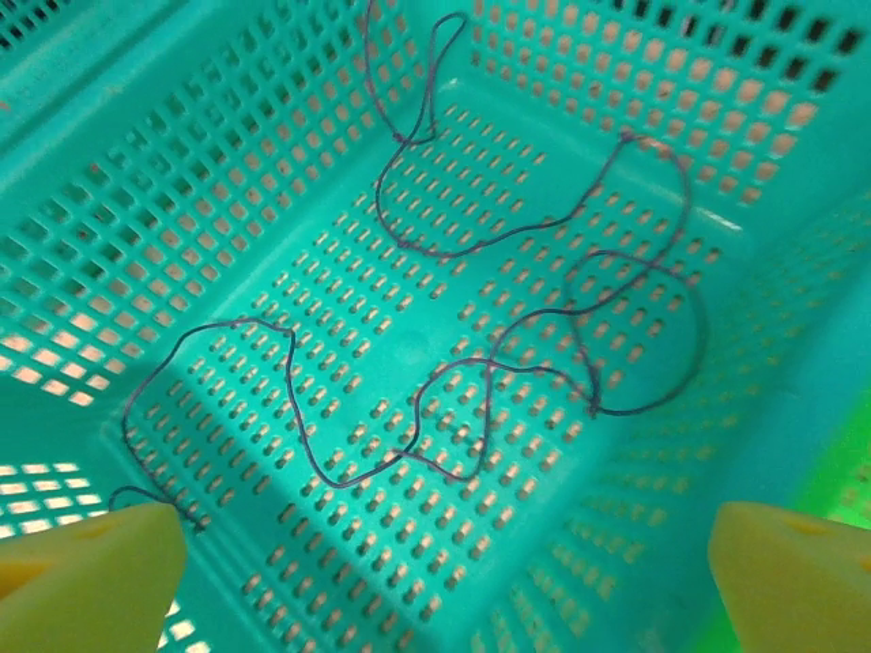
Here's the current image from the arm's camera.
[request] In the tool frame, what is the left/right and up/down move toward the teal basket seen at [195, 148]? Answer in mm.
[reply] 109 mm left, 42 mm up
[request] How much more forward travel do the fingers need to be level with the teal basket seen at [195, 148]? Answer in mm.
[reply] 176 mm
